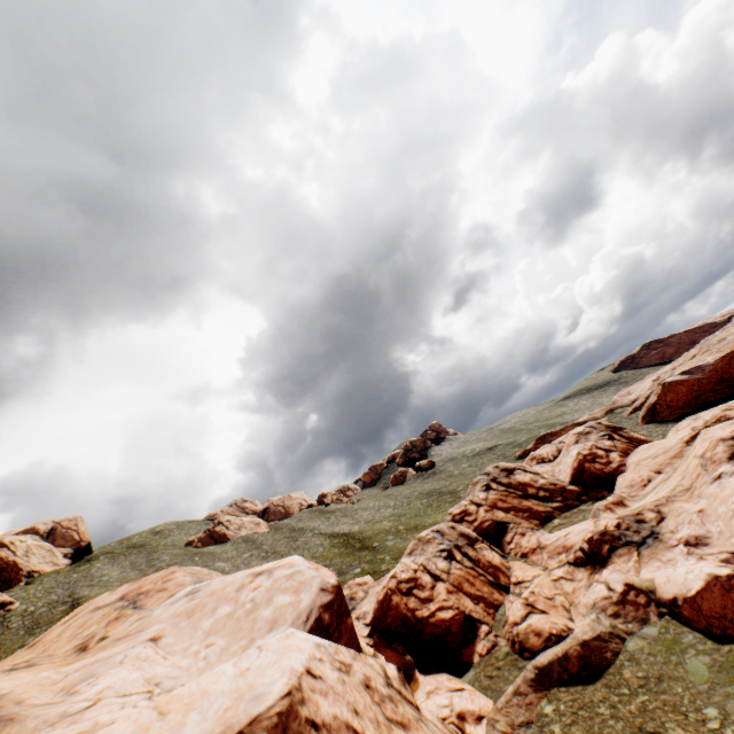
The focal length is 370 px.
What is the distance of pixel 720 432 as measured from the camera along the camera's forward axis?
3030cm

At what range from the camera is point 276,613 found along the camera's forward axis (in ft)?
44.2

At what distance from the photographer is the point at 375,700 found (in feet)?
29.0

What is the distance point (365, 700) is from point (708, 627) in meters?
23.9

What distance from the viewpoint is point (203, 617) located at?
14.5 m

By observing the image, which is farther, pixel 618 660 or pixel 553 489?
pixel 553 489

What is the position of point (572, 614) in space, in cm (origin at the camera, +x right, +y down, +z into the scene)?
(1502, 1804, 2678)

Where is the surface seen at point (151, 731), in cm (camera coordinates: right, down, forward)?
(-409, 693, 698)

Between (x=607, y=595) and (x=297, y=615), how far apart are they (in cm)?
2382

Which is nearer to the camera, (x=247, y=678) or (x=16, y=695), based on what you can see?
(x=247, y=678)

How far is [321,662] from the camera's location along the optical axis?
29.3ft

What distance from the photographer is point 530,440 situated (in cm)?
7944

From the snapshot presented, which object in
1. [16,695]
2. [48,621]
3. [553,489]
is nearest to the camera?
[16,695]

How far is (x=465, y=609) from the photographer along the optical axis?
2969 centimetres

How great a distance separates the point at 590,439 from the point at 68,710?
5654cm

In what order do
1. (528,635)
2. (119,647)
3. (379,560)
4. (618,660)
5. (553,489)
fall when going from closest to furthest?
(119,647) < (618,660) < (528,635) < (553,489) < (379,560)

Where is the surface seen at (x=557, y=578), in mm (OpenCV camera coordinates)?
(15886, 17603, 30531)

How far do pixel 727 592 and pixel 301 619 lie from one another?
24.2 metres

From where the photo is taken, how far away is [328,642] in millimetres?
10039

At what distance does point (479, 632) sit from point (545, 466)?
3631 cm

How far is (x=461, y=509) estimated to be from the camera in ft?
155

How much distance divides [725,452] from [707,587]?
11.7m

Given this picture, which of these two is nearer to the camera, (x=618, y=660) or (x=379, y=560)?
(x=618, y=660)
